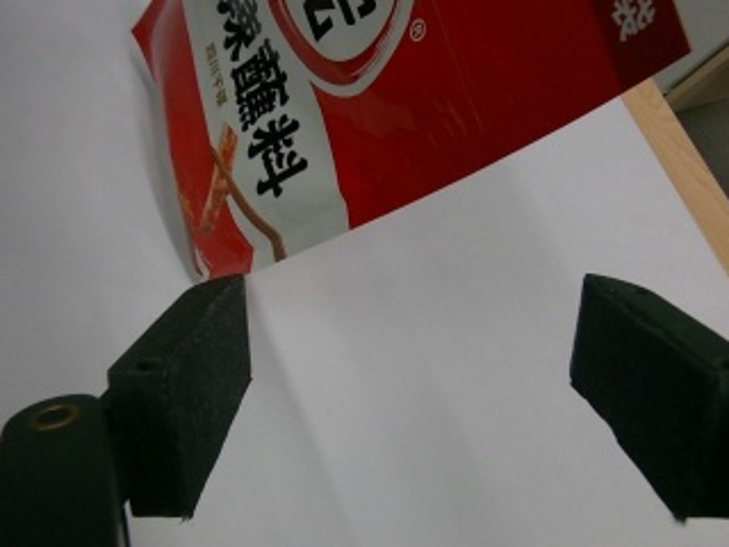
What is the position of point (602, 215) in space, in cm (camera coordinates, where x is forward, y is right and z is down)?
(34.9, 16.9, -4.1)

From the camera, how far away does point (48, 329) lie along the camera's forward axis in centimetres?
21.8

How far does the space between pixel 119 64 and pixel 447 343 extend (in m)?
0.237

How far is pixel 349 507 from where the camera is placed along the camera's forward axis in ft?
0.759

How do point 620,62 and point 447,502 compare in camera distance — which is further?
point 447,502

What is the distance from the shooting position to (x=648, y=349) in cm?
7.9

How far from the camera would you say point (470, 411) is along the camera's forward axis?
0.266m

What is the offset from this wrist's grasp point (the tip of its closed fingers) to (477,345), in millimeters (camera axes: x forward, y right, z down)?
(169, 54, 35)

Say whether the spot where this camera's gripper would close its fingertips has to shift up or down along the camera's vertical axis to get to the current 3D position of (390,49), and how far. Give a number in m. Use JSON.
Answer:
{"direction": "up", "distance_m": 0.068}

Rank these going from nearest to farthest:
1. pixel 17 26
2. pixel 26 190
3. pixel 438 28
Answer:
pixel 438 28 → pixel 26 190 → pixel 17 26

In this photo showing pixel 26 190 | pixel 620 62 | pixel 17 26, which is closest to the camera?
pixel 620 62

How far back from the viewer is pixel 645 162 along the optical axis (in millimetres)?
382

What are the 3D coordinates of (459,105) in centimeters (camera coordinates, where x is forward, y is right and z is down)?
(12.6, 2.4, -4.3)

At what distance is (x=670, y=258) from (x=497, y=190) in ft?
0.474

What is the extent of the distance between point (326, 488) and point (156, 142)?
19.7cm

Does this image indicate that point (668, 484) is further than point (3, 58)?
No

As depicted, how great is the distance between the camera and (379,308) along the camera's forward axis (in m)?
0.271

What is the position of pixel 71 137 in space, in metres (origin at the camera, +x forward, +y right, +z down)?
(0.250, -0.148, -0.068)

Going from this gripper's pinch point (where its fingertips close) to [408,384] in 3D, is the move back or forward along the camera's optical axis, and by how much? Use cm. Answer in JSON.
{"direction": "forward", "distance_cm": 14.9}

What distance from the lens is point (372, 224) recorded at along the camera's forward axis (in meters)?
0.288

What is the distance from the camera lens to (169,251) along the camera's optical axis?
246mm

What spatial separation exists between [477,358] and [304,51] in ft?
0.623

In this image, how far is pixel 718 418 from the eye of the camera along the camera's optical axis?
6.7 cm

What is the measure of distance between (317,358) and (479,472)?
0.103 metres

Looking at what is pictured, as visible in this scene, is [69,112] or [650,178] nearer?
[69,112]

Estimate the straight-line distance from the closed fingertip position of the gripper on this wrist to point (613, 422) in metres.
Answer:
0.047

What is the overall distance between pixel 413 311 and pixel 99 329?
156 mm
